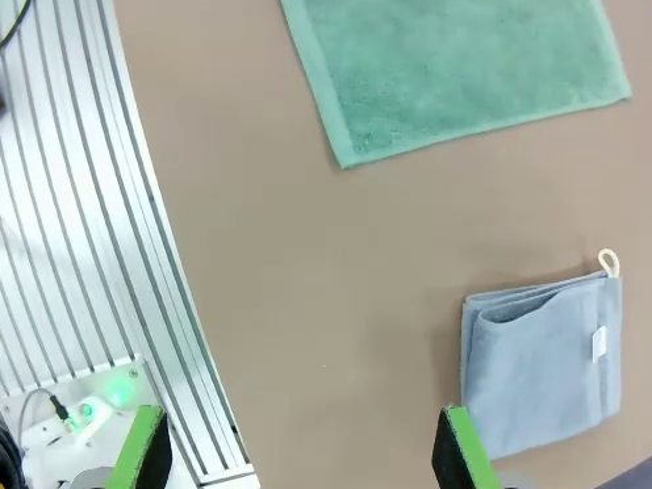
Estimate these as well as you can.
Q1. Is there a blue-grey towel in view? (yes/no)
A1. Yes

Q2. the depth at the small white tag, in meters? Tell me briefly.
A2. 0.427 metres or so.

